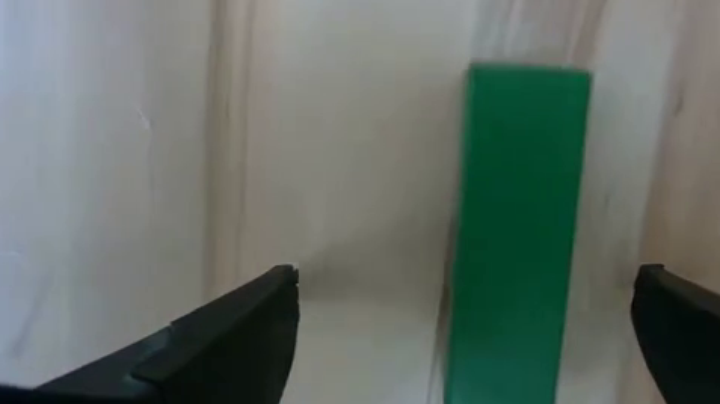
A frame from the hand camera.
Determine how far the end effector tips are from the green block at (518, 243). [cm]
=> 1.8 cm.
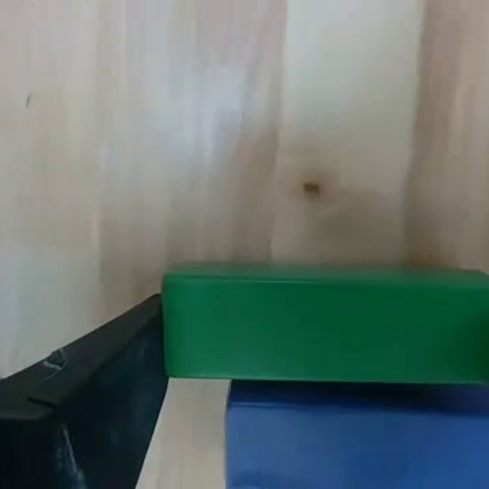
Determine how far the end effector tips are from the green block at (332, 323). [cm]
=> 1.6 cm.
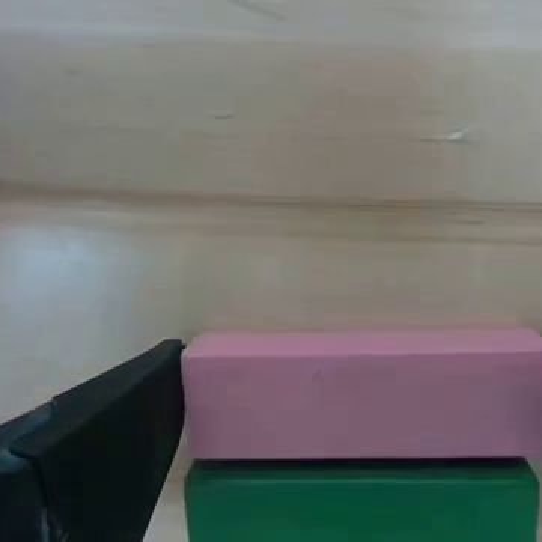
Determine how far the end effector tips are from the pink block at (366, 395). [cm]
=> 1.3 cm.
